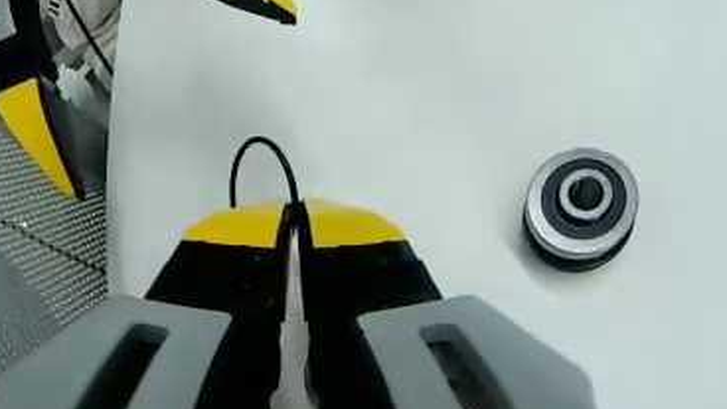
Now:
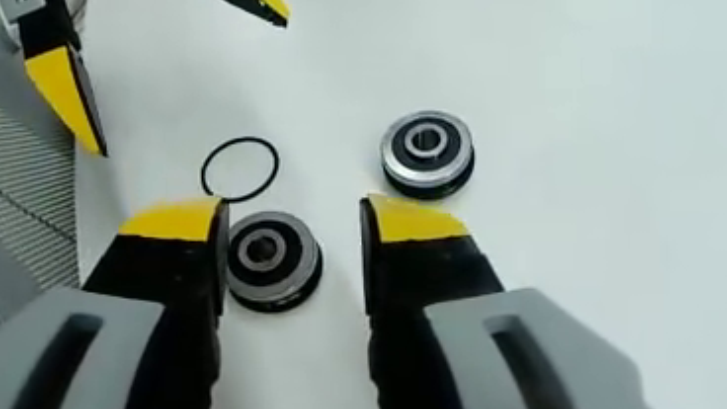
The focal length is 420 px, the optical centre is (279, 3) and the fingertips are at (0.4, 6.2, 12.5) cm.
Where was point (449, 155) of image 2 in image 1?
[612, 215]
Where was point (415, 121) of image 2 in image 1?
[570, 164]
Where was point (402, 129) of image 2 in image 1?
[554, 175]
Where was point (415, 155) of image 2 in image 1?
[572, 215]
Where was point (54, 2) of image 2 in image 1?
[26, 29]
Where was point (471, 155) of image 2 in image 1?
[631, 213]
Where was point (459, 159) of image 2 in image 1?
[622, 221]
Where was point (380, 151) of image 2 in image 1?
[523, 204]
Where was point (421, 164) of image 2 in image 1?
[577, 229]
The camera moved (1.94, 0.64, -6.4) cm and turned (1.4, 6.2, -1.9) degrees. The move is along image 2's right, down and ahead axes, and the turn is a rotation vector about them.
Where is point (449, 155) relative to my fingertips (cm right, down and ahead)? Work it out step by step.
In image 1: (612, 215)
Lens distortion: too large to triangulate
Estimated depth: about 16.0 cm
Right of the camera: about 7.2 cm
Down from the camera: about 6.4 cm
From the fingertips = (right, down, depth) - fingertips = (7.2, 6.4, 16.0) - (0.4, 6.2, 12.5) = (6.8, 0.2, 3.5) cm
If I closed now, would that point be between the fingertips? no
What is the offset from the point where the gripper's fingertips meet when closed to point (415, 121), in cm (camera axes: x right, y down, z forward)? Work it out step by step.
In image 1: (570, 164)
Lens distortion: too large to triangulate
Estimated depth: about 18.1 cm
Right of the camera: about 6.3 cm
Down from the camera: about 5.4 cm
From the fingertips = (right, down, depth) - fingertips = (6.3, 5.4, 18.1) - (0.4, 6.2, 12.5) = (5.9, -0.8, 5.6) cm
If I closed now, would that point be between the fingertips? no
